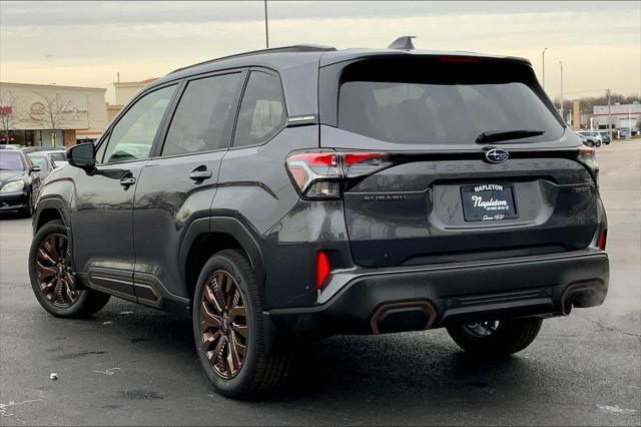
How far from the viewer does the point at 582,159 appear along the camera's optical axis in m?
4.88

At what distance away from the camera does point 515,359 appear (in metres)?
5.69

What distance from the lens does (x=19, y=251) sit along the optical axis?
1228 centimetres

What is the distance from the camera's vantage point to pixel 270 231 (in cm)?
441

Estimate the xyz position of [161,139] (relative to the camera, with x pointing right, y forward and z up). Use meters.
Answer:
(-1.01, 5.67, 0.47)

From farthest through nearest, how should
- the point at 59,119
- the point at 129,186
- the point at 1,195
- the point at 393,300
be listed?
1. the point at 59,119
2. the point at 1,195
3. the point at 129,186
4. the point at 393,300

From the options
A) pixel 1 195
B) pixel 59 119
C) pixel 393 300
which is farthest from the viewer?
pixel 59 119

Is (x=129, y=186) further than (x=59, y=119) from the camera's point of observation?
No

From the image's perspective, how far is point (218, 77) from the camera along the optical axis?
17.6 feet

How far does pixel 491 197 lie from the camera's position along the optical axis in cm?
453

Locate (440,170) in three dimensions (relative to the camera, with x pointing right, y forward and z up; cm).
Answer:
(59, 438, 21)

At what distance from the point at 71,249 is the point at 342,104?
3.05m

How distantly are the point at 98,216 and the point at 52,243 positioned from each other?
111 centimetres

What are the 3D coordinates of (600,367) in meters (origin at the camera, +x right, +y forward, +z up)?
(1.73, 5.48, -0.95)

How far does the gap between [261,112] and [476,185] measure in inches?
48.9

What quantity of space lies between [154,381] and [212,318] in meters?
0.62

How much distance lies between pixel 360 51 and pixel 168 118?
5.31 feet

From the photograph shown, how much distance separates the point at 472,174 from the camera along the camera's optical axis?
445 centimetres

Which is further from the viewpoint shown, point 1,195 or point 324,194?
point 1,195

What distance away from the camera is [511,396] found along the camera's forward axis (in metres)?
4.87

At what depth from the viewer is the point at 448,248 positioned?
14.4 feet

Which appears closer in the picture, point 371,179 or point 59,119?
point 371,179

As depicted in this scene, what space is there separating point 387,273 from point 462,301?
0.43 m
